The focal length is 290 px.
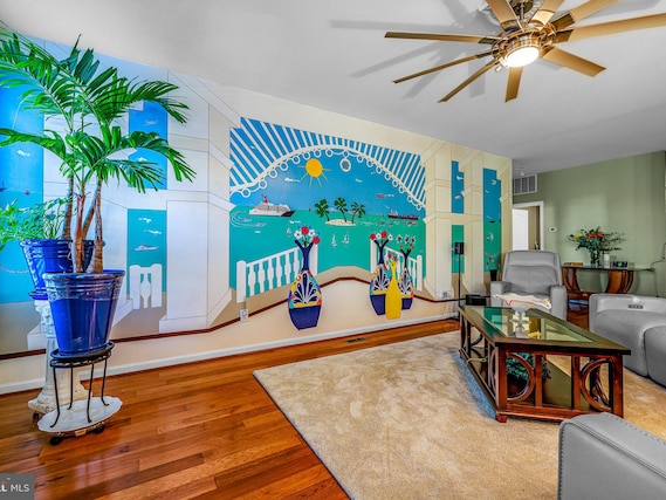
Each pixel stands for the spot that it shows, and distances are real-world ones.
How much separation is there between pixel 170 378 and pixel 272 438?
1.23 m

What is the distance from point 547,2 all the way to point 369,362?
8.86 ft

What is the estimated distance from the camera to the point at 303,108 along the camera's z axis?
10.8ft

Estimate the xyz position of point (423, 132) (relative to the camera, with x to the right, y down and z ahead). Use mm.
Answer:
(1276, -1666, 4101)

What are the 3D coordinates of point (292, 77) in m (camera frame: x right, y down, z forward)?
(-0.40, -1.65, 2.73)

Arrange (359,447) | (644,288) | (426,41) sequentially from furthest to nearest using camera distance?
(644,288) → (426,41) → (359,447)

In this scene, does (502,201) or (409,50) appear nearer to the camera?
(409,50)

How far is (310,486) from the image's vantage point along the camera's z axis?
4.24 feet

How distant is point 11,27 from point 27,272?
182 cm

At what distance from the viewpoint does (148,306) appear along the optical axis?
2.52 meters

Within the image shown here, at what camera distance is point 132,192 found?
244cm

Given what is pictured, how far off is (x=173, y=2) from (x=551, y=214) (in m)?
7.23

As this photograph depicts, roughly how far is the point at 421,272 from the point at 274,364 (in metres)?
2.50

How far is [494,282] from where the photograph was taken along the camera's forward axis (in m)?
3.90

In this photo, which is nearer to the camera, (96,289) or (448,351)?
(96,289)

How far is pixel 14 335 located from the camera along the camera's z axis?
2081 mm

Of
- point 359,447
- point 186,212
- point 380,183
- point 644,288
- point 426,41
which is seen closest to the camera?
point 359,447

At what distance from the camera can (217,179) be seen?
111 inches

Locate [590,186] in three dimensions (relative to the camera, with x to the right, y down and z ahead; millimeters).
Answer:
(4970, -1222, 5637)

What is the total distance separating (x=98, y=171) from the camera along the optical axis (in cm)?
161

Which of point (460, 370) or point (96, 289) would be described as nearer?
point (96, 289)

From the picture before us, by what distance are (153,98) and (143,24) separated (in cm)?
73

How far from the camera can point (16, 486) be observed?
123cm
